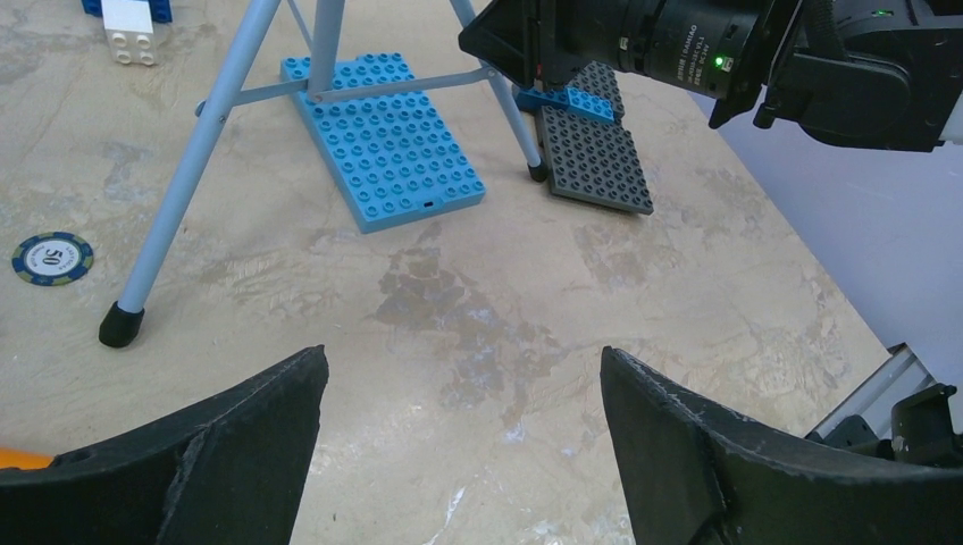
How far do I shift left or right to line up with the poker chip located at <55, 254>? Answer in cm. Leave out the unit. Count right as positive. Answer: -27.4
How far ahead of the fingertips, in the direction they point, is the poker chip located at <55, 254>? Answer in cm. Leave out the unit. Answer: 14.0
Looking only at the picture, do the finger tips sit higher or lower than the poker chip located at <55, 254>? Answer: lower
